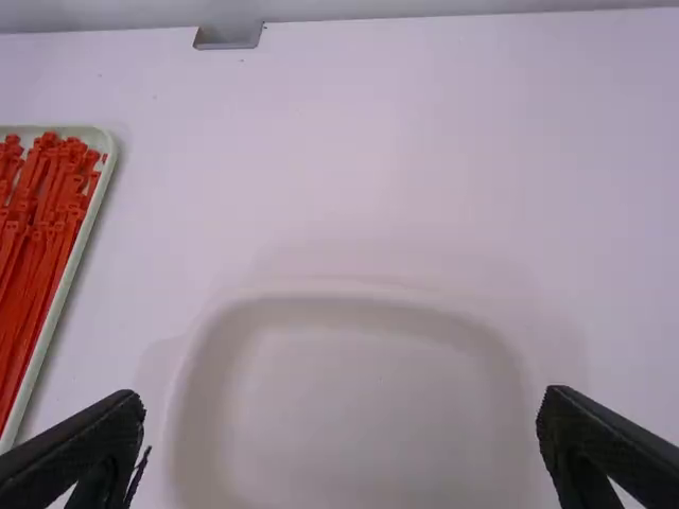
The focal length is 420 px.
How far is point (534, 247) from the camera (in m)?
0.265
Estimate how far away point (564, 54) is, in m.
0.318
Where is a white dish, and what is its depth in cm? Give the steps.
Pixel: (350, 308)
Endpoints: (171, 402), (526, 402)
Span in pixels = 526 − 171 = 355 px
Actual span ≈ 18.5 cm
Depth = focal length × actual span / span in pixels = 420 × 18.5 / 355 = 21.9 cm
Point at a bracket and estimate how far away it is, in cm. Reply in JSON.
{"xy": [228, 36], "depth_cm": 39.3}
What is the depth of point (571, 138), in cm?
29.0
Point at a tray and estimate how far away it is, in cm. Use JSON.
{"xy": [80, 244], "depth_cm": 30.4}
